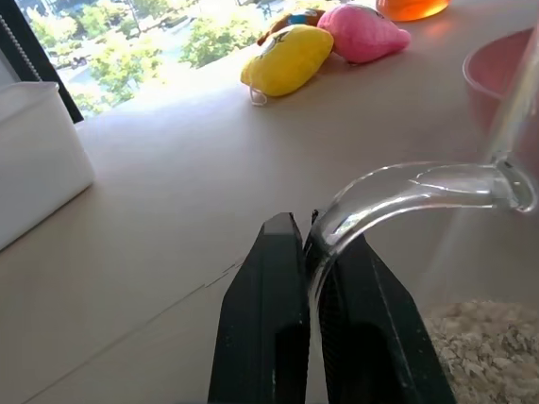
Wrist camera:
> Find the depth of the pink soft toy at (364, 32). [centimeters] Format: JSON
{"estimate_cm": 36.2}
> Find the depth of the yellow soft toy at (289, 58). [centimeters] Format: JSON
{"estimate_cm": 35.9}
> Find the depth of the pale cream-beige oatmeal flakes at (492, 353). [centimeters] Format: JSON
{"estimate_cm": 12.4}
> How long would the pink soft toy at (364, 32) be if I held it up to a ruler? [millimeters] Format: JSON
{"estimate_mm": 82}
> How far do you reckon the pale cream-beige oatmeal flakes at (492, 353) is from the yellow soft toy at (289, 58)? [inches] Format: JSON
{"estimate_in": 12.2}
